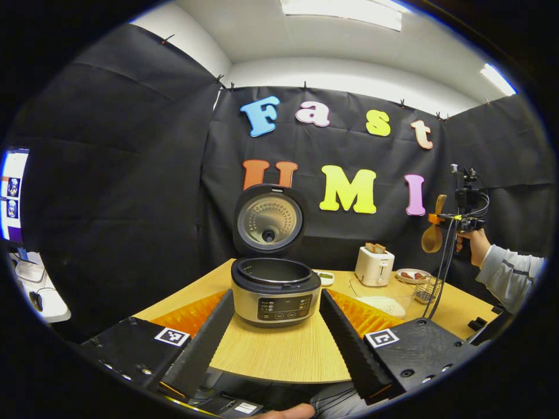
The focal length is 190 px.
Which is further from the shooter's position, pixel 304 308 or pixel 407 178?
pixel 407 178

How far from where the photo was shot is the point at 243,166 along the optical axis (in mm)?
1046

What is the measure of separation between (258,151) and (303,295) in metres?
0.925

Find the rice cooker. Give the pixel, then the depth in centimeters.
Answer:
[275, 288], 37.2 centimeters

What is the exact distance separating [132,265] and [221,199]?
65.0cm

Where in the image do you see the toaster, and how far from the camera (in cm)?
(374, 265), 63.8 cm

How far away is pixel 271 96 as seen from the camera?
1061 millimetres

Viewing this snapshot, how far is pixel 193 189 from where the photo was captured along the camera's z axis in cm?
98.1

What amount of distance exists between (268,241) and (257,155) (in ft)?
2.223

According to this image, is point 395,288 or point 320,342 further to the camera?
point 395,288

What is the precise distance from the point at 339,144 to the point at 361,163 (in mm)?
180

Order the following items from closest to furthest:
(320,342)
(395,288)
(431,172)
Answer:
(320,342)
(395,288)
(431,172)

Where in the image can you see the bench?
[286, 355]

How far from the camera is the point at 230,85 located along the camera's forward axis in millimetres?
1093

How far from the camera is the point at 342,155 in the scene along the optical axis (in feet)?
3.262

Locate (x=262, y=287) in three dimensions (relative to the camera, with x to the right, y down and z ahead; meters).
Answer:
(-0.038, 0.192, 0.373)

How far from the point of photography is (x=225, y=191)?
103.4cm

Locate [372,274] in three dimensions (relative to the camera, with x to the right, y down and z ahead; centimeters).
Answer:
(37.1, 29.7, 64.0)

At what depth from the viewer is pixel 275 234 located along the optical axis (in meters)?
0.576

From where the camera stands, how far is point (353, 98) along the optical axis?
3.242 ft

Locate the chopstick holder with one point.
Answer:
(425,289)
